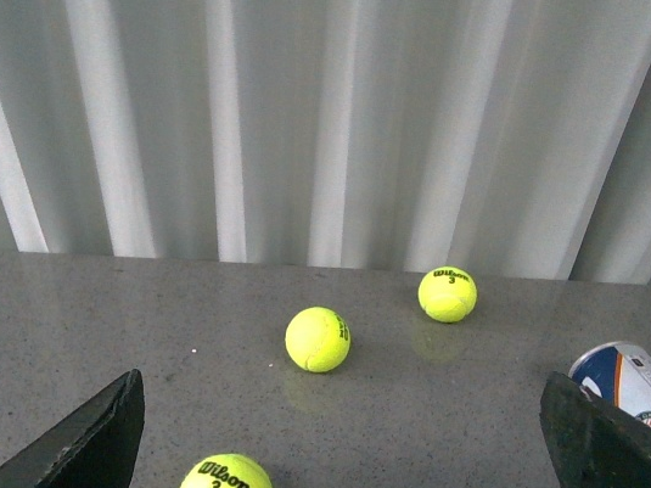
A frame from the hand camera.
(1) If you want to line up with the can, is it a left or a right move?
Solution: right
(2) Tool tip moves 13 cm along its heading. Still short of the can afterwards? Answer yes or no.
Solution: Yes.
